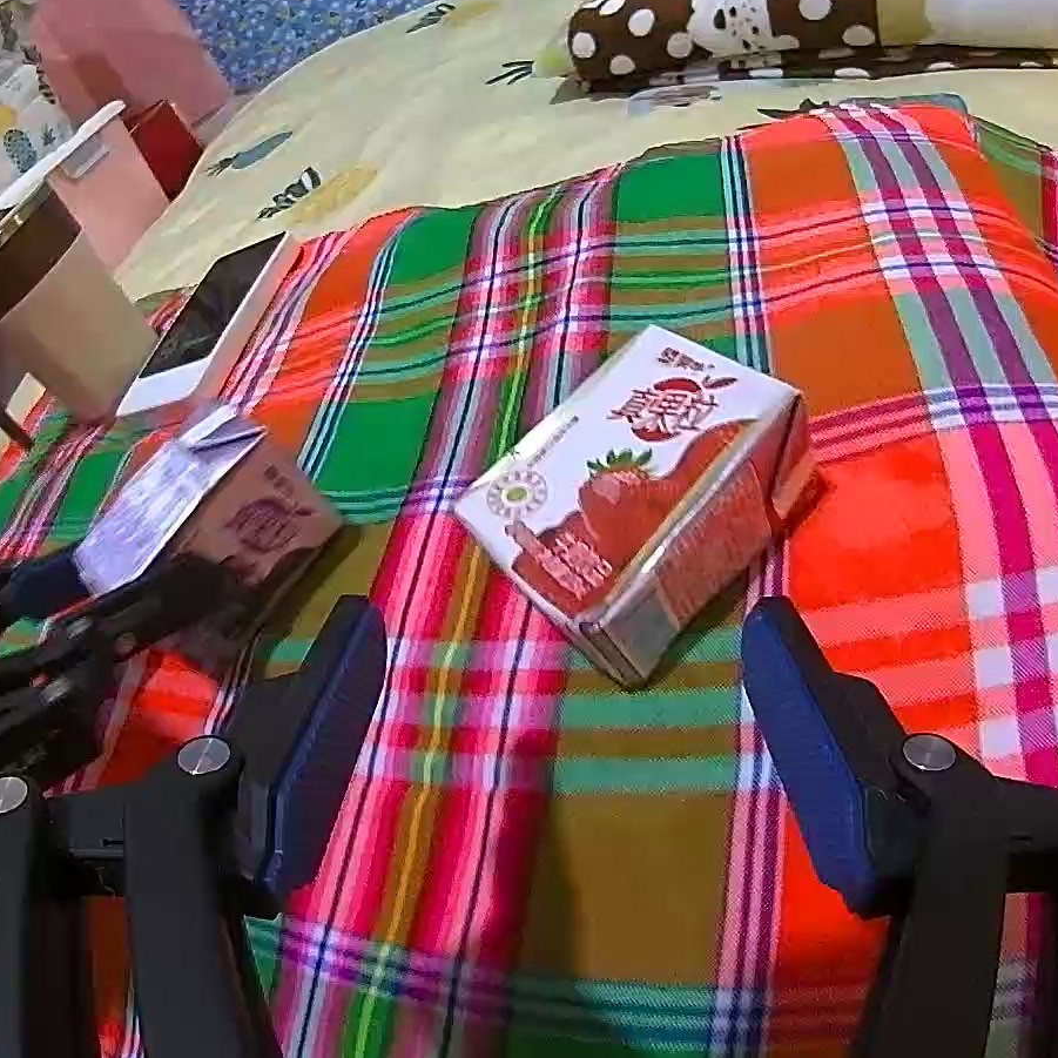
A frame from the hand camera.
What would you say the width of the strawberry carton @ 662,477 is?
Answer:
7.1 centimetres
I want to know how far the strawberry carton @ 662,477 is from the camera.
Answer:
15.4 centimetres
